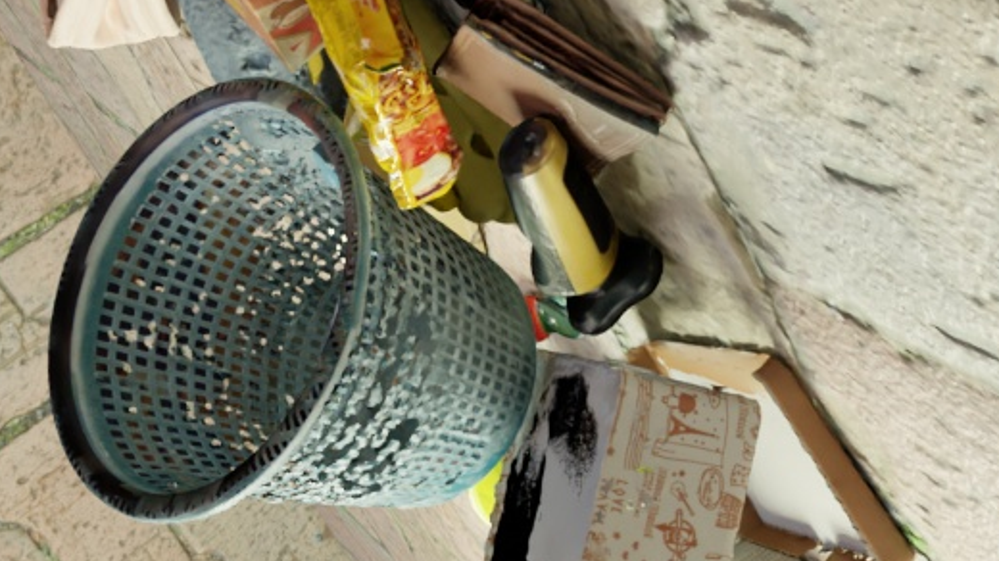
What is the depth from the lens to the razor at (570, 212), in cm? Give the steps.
Edge pixels: (505, 134), (640, 302)
Actual size across the line of sight ~ 10.5 cm
Apparent size = sqrt((640 - 505)**2 + (302 - 134)**2) = 216 px
Focal length ~ 1760 px
Distance = focal length * actual size / apparent size = 1760 * 10.5 / 216 = 85.6 cm
